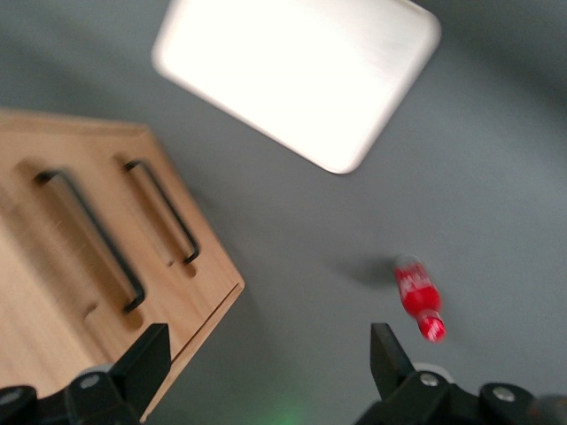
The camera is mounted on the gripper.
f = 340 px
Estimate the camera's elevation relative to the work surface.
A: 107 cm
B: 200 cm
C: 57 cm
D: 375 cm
C
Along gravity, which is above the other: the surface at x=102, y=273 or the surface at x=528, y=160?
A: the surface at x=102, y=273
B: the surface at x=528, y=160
A
